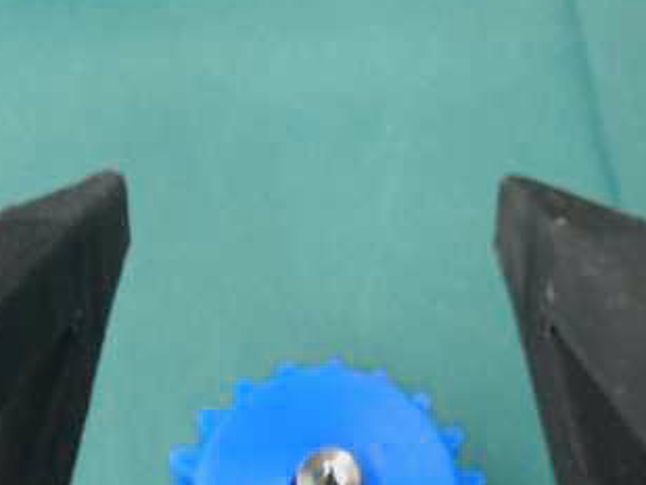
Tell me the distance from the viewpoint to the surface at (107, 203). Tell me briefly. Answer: The depth is 15 centimetres.
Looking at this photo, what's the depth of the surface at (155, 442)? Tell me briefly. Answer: I'd estimate 30 centimetres.
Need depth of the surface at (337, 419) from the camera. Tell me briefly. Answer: Its depth is about 26 centimetres.
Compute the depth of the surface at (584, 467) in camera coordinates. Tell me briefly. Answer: It's 13 centimetres away.
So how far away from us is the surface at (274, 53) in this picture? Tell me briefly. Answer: Maybe 36 centimetres.
